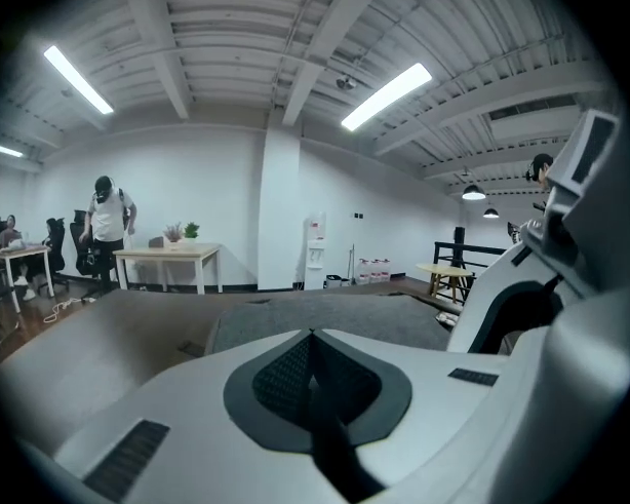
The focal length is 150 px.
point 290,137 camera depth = 2.13 m
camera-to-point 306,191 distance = 2.60 m
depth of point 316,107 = 2.00 m
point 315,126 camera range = 2.39 m
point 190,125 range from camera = 1.60 m
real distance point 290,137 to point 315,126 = 0.67 m
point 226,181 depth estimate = 2.05 m
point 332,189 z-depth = 2.78 m
